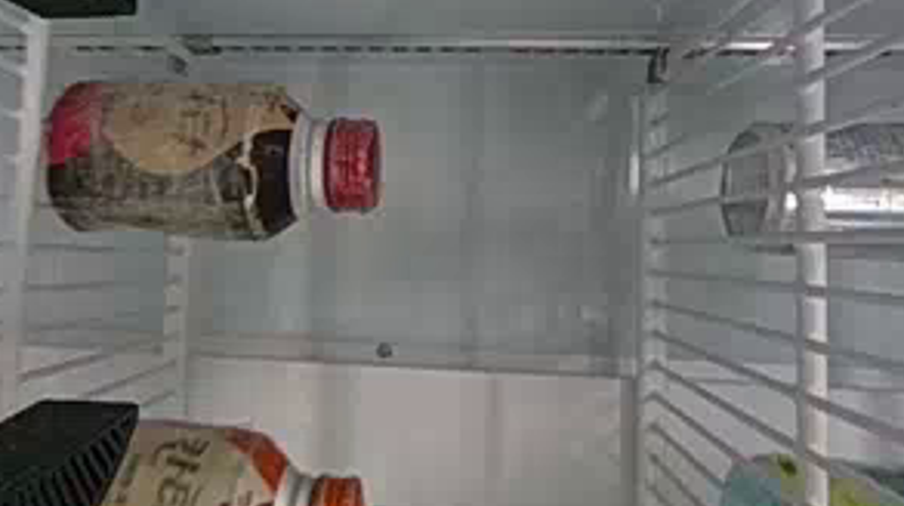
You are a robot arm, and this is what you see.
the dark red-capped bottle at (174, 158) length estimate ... 5.1 inches.
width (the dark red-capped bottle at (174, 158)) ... 2.3 inches.
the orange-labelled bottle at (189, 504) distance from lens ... 9.5 inches.
